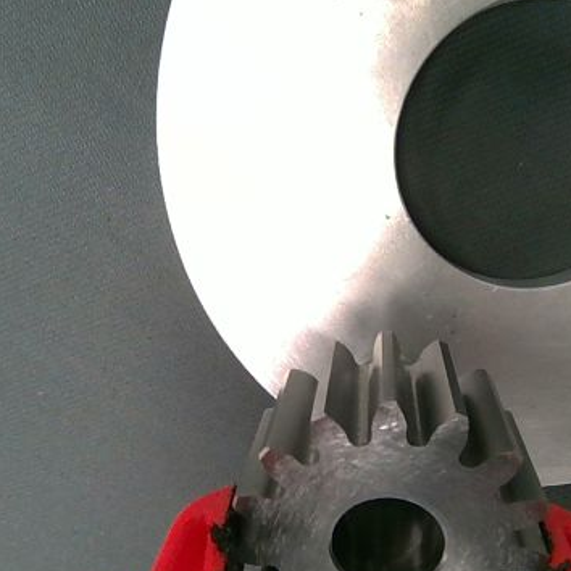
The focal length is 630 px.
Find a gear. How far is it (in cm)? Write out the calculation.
Pixel: (429, 481)
Edge pixels: (243, 539), (527, 460)
Apparent size = sqrt((527 - 243)**2 + (539 - 460)**2) = 295 px
Actual size ~ 3.8 cm
Depth = focal length * actual size / apparent size = 630 * 3.8 / 295 = 8.1 cm
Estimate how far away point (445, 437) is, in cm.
7.6
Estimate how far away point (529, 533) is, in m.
0.081
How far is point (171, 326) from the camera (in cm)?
13.1
